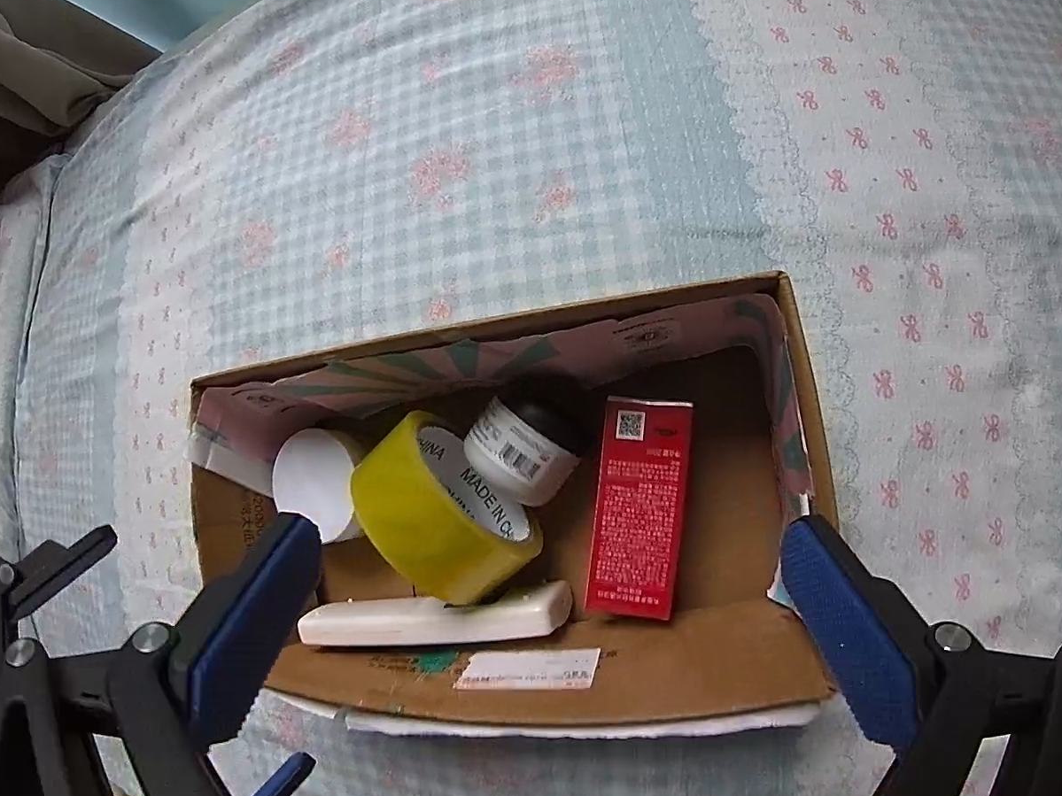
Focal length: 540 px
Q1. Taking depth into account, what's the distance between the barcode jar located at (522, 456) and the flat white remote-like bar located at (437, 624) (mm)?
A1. 97 mm

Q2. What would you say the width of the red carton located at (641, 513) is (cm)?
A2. 4.1 cm

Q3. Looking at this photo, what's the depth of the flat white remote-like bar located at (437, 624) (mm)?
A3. 239 mm

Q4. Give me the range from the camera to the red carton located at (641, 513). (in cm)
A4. 23.2 cm

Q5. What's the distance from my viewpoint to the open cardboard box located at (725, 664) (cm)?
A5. 17.3 cm

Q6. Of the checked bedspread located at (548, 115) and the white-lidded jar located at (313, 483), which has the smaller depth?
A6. the white-lidded jar

